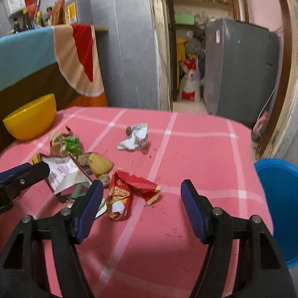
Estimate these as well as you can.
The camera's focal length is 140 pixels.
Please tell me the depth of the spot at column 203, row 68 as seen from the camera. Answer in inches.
48.6 inches
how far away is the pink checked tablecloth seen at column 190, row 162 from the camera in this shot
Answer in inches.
6.8 inches
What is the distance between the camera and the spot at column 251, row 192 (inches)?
4.7 inches
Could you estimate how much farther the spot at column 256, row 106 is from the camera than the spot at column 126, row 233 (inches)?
28.5 inches
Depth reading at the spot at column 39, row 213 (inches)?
4.6 inches
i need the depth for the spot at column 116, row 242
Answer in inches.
4.1 inches
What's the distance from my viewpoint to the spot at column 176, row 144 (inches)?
8.1 inches
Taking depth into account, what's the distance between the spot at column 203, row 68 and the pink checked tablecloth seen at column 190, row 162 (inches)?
56.9 inches
